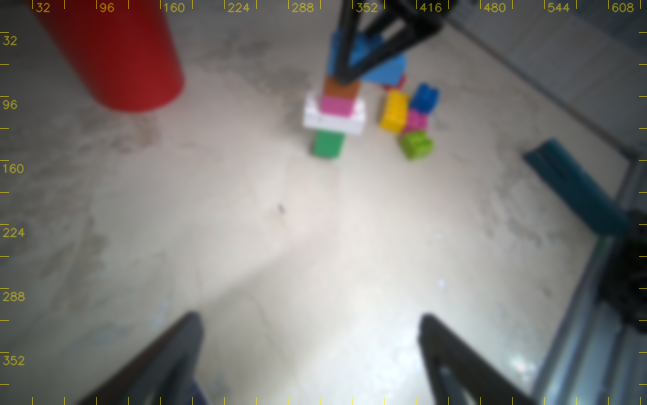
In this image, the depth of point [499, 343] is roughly 22.4 cm.
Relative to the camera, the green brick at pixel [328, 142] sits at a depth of 26.5 cm.
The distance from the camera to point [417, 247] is 25.6 cm.
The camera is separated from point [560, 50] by 48.2 cm.
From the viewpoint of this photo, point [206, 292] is 19.7 cm away.
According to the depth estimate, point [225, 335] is 18.5 cm from the camera.
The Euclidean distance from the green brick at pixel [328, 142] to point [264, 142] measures 8.1 cm.
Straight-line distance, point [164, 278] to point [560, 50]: 80.0 cm.
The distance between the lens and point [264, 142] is 28.2 cm.
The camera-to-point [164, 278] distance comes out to 19.6 cm.
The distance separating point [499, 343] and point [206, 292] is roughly 28.5 cm.
